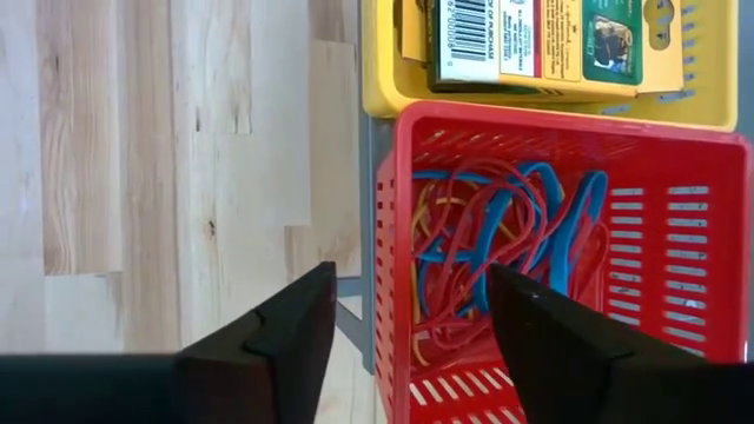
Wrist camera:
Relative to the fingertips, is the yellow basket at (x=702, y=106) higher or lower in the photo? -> higher
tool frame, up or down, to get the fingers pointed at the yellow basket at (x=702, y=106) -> up
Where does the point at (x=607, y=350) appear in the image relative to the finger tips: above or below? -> below
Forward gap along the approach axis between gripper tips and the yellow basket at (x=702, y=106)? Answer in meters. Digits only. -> 0.068
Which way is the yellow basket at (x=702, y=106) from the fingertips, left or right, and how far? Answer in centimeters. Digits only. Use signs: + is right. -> 12.5
